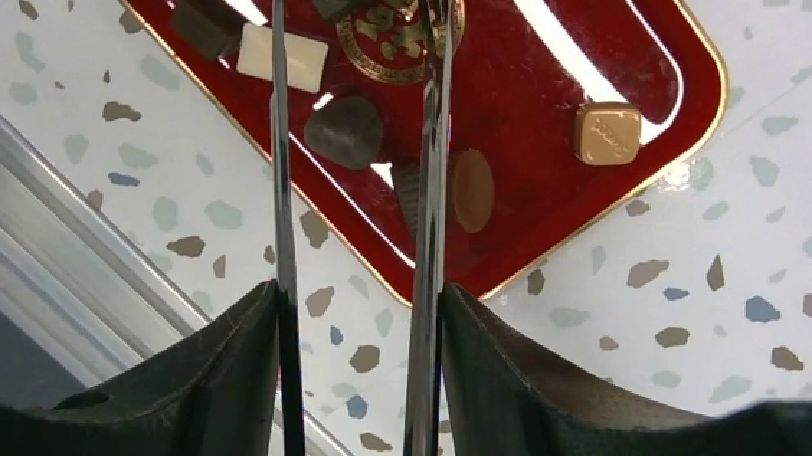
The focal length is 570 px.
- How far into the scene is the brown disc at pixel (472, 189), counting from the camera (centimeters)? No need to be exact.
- Around 25 cm.
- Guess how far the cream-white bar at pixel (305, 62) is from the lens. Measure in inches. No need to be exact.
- Around 9 in.
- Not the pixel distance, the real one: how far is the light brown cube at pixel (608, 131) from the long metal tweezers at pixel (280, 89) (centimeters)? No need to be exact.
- Around 14 cm.
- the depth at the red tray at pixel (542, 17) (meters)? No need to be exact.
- Around 0.24 m.
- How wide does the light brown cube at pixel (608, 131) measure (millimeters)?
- Around 26 mm.
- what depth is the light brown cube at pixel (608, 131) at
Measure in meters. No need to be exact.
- Around 0.24 m.
